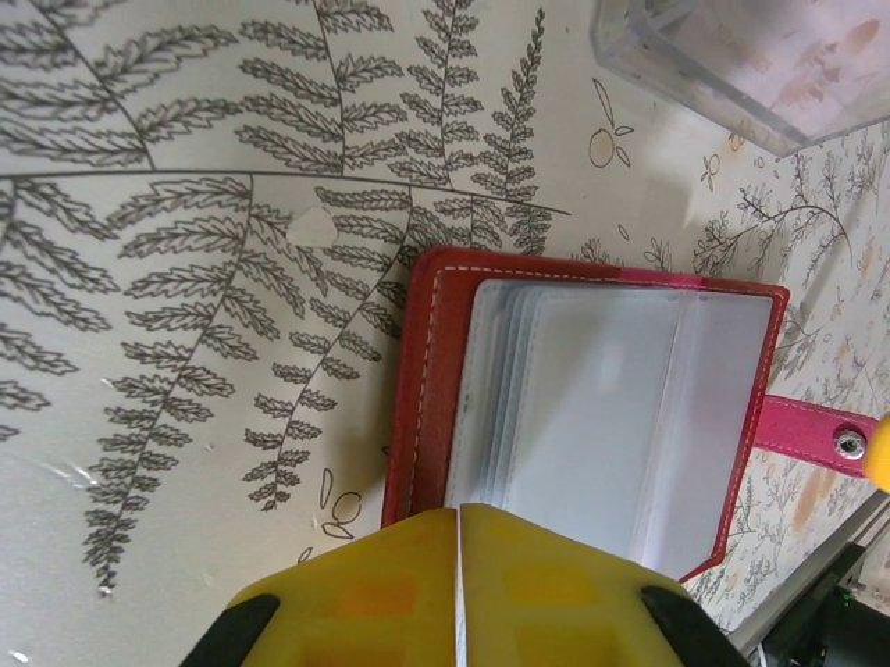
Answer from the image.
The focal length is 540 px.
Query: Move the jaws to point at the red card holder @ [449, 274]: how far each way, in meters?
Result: Left: 0.00 metres and up: 0.04 metres
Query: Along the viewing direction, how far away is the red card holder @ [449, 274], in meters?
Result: 0.09 metres
